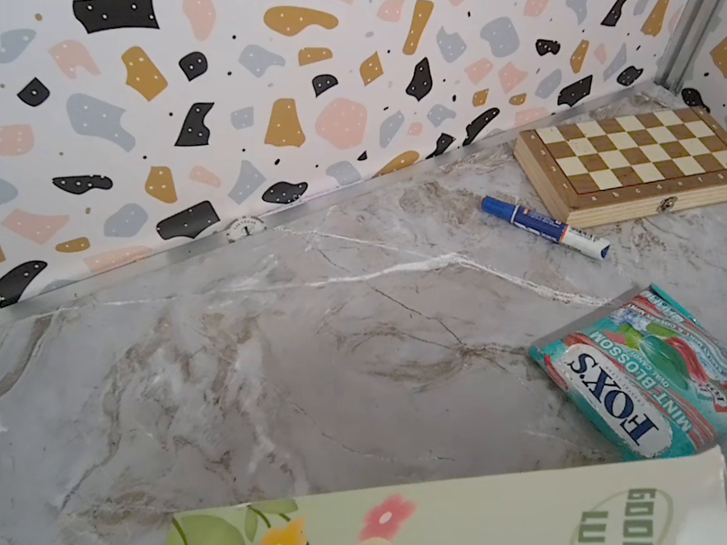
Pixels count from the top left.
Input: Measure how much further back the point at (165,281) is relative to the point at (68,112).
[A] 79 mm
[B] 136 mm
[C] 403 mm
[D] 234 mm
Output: [A]
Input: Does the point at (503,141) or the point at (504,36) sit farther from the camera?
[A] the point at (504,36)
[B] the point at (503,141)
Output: [B]
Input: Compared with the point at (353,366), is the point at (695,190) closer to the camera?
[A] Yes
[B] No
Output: [B]
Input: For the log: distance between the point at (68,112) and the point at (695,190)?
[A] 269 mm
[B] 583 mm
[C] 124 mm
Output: [B]
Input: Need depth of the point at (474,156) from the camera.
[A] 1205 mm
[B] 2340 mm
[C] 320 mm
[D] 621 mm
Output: [D]
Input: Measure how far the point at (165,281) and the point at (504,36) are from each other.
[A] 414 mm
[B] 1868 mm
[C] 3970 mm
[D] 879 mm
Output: [A]
